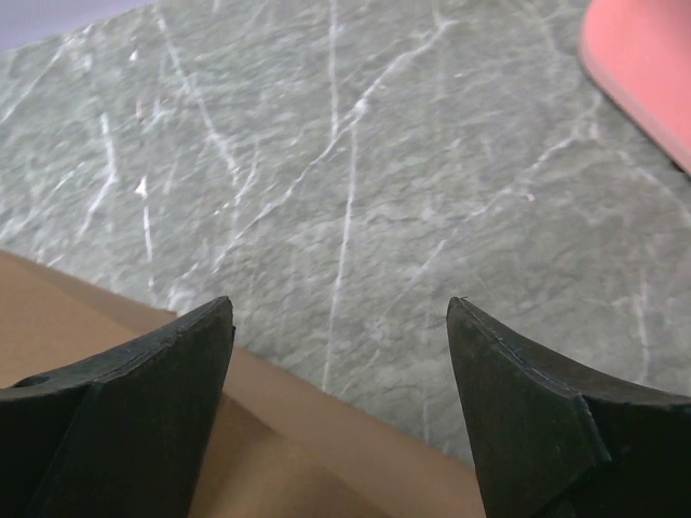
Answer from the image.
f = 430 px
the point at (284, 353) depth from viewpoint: 334 millimetres
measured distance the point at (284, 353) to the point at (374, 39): 346 millimetres
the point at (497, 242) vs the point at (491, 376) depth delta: 246 millimetres
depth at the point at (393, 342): 326 millimetres
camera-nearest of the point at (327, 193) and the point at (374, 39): the point at (327, 193)
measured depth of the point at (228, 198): 401 millimetres
